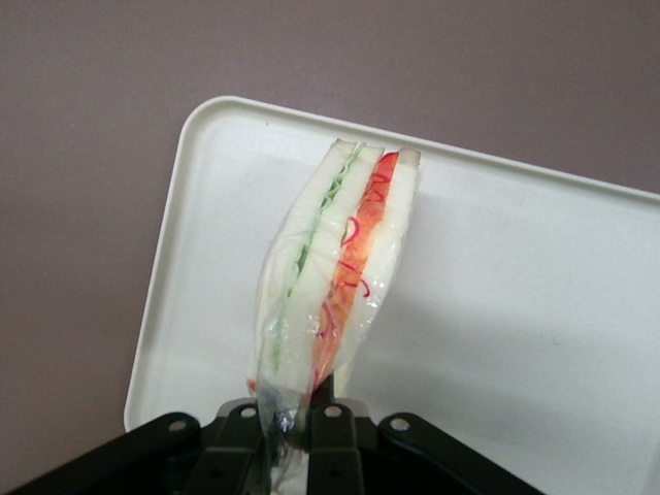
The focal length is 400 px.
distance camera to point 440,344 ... 27.4 cm
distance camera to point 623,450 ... 26.8 cm
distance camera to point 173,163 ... 28.5 cm
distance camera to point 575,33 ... 25.4 cm
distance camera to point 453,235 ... 26.9 cm
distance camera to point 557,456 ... 27.2 cm
